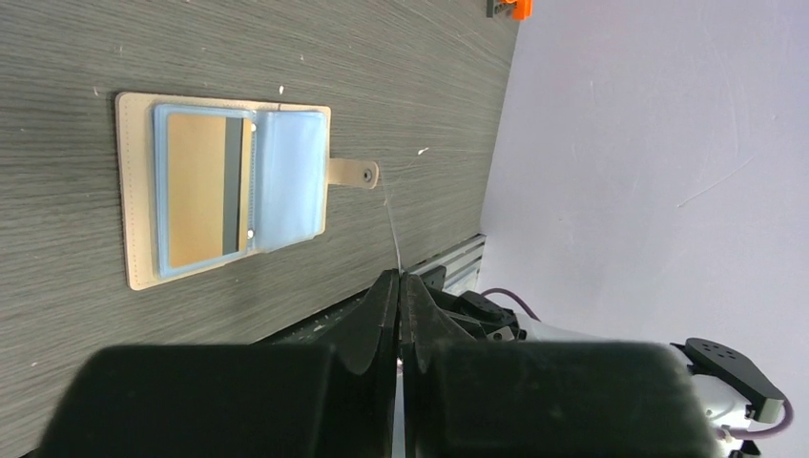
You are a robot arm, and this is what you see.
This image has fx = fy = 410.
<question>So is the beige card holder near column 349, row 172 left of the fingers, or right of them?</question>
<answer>left</answer>
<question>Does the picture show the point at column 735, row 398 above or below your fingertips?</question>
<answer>below</answer>
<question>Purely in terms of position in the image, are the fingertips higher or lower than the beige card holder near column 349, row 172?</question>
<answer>lower</answer>
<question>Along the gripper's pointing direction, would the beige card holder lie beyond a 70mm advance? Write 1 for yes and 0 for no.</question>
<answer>1</answer>
